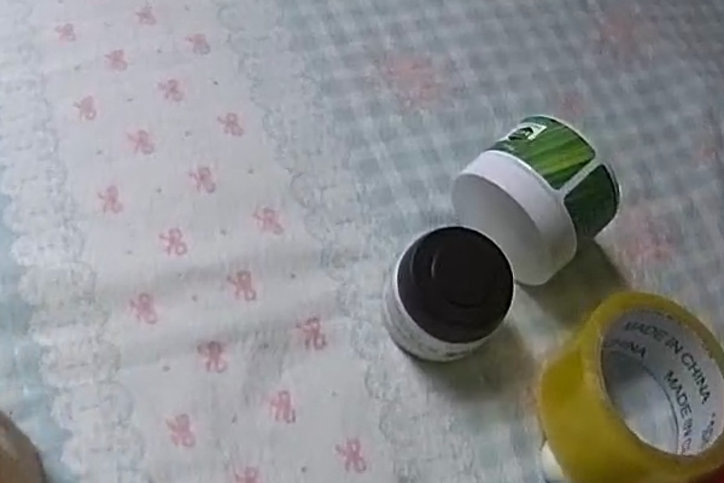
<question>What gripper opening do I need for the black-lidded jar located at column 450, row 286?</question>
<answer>2.1 inches</answer>
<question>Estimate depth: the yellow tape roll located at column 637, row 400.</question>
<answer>13.7 inches</answer>
